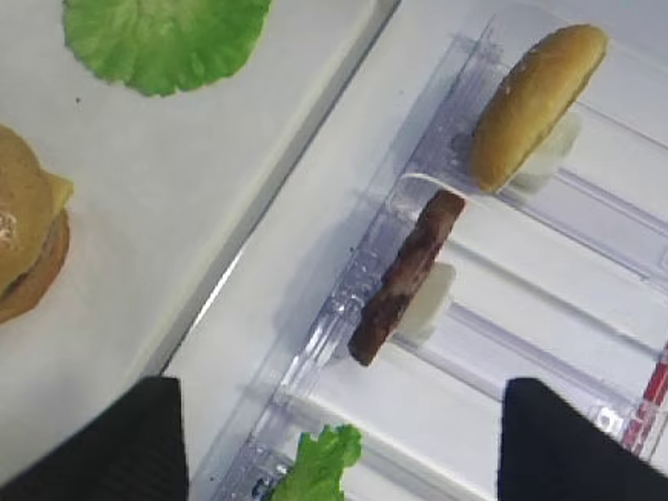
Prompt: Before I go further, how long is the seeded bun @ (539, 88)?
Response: 8.3 cm, roughly.

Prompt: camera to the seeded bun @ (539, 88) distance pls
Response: About 32.9 cm from the camera.

